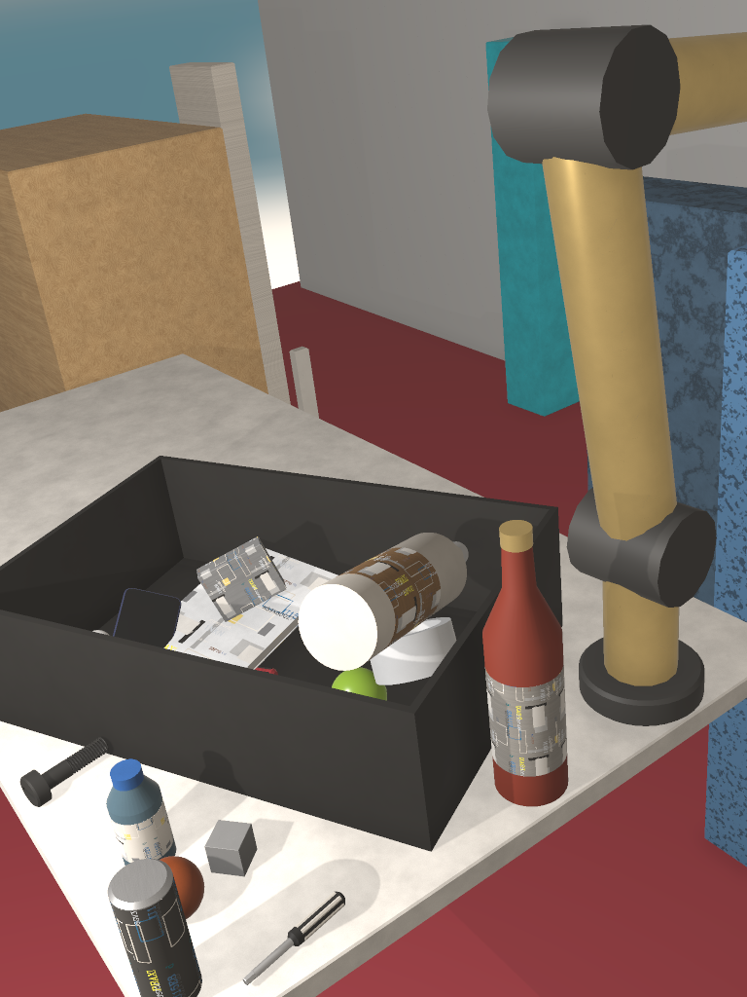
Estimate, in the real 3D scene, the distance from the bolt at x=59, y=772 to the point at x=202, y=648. ~0.23 metres
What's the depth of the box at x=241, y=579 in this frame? ~1.31 metres
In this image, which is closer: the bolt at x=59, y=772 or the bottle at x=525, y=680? The bottle
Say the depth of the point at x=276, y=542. ~1.48 metres
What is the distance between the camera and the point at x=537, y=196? ~3.71 metres
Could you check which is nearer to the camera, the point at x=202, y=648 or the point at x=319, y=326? The point at x=202, y=648
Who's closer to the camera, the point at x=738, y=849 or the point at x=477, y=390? The point at x=738, y=849
